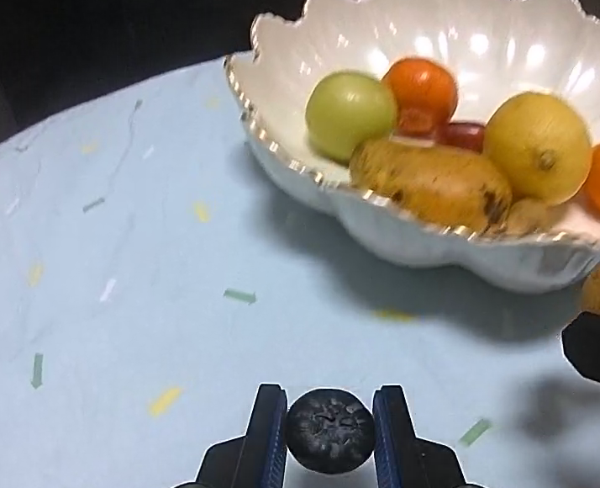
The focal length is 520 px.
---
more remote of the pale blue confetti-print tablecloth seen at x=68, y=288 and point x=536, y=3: point x=536, y=3
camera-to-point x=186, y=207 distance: 0.27 meters
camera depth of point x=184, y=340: 0.21 meters
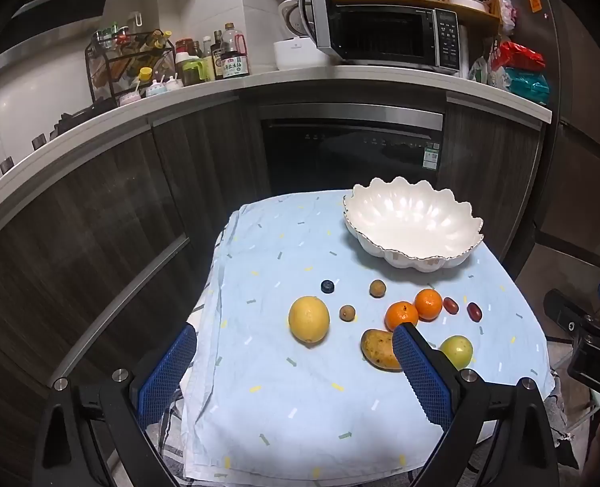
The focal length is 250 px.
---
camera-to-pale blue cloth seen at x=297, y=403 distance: 0.24 meters
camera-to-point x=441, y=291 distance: 0.35 meters
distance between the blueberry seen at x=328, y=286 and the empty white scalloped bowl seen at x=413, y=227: 0.25 meters
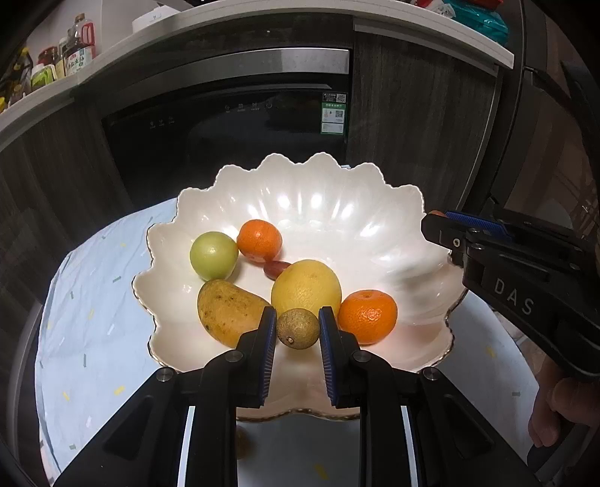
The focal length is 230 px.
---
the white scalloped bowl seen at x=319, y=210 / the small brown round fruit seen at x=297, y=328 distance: 0.20 meters
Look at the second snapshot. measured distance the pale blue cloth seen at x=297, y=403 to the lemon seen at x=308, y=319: 0.10 meters
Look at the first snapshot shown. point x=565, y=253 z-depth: 0.15 meters
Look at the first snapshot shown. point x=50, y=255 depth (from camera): 0.26 meters
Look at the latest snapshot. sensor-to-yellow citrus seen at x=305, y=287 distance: 0.15 meters
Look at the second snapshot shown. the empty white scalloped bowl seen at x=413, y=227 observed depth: 0.49 meters
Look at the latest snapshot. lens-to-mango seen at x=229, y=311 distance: 0.16 meters
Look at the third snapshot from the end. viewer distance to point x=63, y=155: 0.33 meters
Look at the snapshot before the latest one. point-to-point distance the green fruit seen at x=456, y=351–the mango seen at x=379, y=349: 0.10 meters
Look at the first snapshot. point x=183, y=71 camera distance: 0.40 meters
